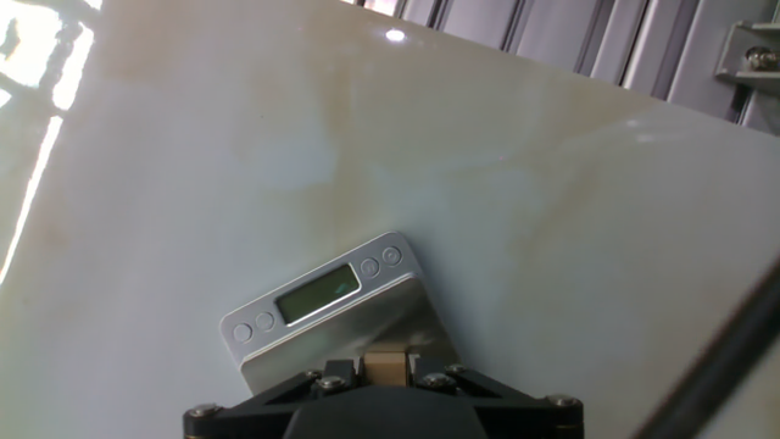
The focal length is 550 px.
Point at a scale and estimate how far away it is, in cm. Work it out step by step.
Location: (354, 310)
Endpoints: (246, 380), (426, 294)
Size in pixels = √((426 - 246)² + (380 - 294)²) = 199 px
Real size ≈ 9.9 cm
Depth = focal length · real size / size in pixels = 550 · 9.9 / 199 = 27.4 cm
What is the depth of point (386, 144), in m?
0.286
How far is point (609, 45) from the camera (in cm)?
28.3
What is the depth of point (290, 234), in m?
0.288
